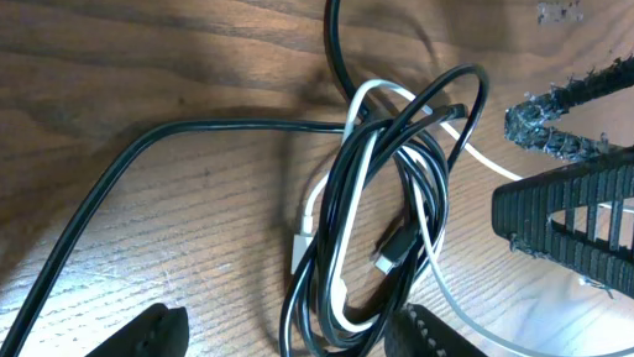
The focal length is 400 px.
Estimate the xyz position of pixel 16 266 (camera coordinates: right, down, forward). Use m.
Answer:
(-0.084, 0.025, 0.106)

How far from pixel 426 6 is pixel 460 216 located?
0.408ft

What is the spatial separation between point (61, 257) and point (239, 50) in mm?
89

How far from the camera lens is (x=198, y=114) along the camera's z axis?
137 mm

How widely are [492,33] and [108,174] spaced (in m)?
0.238

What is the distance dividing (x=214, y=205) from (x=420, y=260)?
11.9 centimetres

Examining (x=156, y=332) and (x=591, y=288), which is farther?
(x=591, y=288)

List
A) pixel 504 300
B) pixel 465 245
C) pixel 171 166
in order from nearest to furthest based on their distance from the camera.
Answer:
pixel 171 166 < pixel 465 245 < pixel 504 300

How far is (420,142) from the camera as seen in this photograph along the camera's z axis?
0.184 m

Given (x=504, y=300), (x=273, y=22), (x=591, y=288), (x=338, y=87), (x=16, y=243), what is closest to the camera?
(x=16, y=243)

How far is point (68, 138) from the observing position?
0.365 ft

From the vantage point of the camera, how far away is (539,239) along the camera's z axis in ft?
0.389

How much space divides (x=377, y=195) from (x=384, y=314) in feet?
0.192

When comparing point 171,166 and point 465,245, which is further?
point 465,245

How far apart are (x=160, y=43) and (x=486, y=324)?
0.281m

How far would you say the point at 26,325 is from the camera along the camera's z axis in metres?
0.099

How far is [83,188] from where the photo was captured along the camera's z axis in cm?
11.5

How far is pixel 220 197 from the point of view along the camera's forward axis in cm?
14.5

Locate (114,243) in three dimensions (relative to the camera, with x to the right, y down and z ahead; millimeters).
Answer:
(-64, 21, 122)

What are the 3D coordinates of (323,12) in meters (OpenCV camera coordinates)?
(0.002, -0.069, 0.168)

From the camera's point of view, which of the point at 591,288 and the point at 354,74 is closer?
the point at 354,74

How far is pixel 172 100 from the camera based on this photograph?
130 mm

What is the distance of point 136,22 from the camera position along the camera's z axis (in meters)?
0.121
